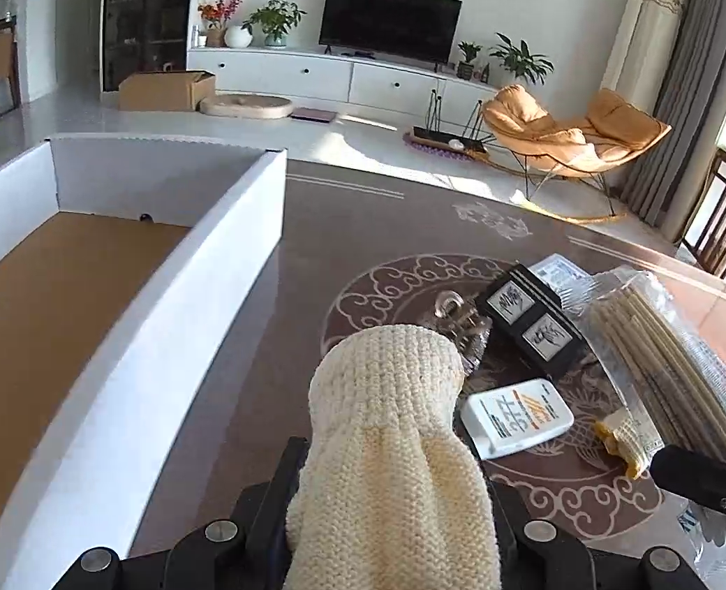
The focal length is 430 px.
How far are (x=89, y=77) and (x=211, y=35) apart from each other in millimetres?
1573

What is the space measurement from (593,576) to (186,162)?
1.506ft

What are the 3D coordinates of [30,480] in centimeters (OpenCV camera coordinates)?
(-13.2, 6.8, 11.9)

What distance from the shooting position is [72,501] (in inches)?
5.45

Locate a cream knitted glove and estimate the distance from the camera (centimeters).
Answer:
(394, 485), 7.7 centimeters

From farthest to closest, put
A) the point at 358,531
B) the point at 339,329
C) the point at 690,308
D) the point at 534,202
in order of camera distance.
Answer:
1. the point at 534,202
2. the point at 690,308
3. the point at 339,329
4. the point at 358,531

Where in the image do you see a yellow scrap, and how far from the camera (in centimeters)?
(620,440), 28.1 centimeters

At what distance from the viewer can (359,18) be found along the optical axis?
2459 millimetres

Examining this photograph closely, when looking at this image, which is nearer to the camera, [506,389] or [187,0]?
[506,389]

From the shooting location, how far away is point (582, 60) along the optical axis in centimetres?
239.8

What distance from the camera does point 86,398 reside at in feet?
0.51

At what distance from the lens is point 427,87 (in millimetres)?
2566

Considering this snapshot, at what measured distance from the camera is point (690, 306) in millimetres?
524

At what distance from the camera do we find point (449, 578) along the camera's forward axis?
6.0 centimetres

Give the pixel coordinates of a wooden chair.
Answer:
[0, 59]

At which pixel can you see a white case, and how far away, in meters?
(516,419), 0.287 meters

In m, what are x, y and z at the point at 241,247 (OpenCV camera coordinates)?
(-0.096, -0.039, 0.331)

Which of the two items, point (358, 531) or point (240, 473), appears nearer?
point (358, 531)

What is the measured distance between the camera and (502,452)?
0.26m

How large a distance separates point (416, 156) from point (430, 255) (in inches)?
75.84

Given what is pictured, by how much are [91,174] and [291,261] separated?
0.27 m

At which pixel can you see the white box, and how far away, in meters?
(191, 304), 0.253 meters
